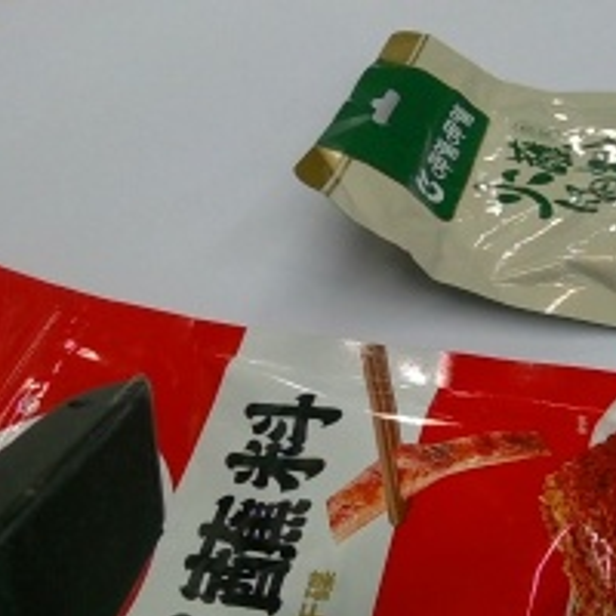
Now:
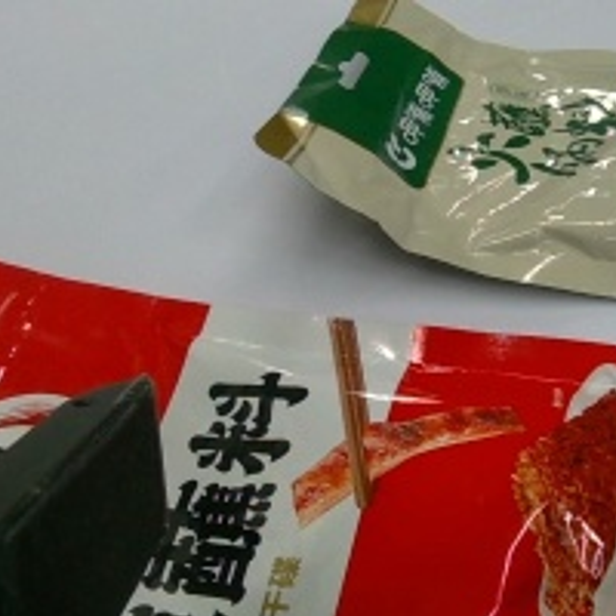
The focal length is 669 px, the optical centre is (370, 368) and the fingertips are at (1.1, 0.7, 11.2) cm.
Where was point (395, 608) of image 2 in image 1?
out of view
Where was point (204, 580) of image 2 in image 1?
[241, 592]
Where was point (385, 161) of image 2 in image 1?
[415, 194]
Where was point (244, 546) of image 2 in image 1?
[281, 560]
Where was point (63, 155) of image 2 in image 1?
[105, 181]
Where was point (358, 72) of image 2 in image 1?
[390, 108]
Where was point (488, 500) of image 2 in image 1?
[517, 520]
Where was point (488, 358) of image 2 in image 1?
[515, 385]
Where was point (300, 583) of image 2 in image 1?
[335, 596]
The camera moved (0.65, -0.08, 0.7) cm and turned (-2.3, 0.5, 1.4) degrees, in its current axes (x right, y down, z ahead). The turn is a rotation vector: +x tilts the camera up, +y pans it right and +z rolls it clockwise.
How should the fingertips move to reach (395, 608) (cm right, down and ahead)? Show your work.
Same point in image 1: out of view, so can't triangulate
Depth ≈ 12.3 cm
Right of the camera = (x - centre x) * depth / focal length = (395 - 370) * 12.3 / 669 = 0.5 cm
Down from the camera = (y - centre y) * depth / focal length = (608 - 368) * 12.3 / 669 = 4.4 cm
Offset = (right, down, depth) - fingertips = (0.5, 4.4, 12.3) - (1.1, 0.7, 11.2) = (-0.6, 3.7, 1.1) cm
Between the fingers? no
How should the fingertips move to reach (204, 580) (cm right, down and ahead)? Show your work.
Same point in image 1: (241, 592)
Lens distortion: small
With the camera's turn undone = (241, 592) rotated by (2.3, -0.5, -1.4) degrees = (242, 566)
Shift in x = 242 - 204 = 38 px
Pixels from centre = 242 - 370 = -128 px
Depth = (focal length * move right - pixels from centre * move ahead) / shift = (669 * 0.65 - (-128) * 0.7) / 38 = (434.85 - (-89.6)) / 38 = 524.45 / 38 = 13.8 cm
Right of the camera = (x - centre x) * depth / focal length = (204 - 370) * 13.8 / 669 = -3.4 cm
Down from the camera = (y - centre y) * depth / focal length = (580 - 368) * 13.8 / 669 = 4.4 cm
Offset = (right, down, depth) - fingertips = (-3.4, 4.4, 13.8) - (1.1, 0.7, 11.2) = (-4.5, 3.7, 2.6) cm
Between the fingers? no
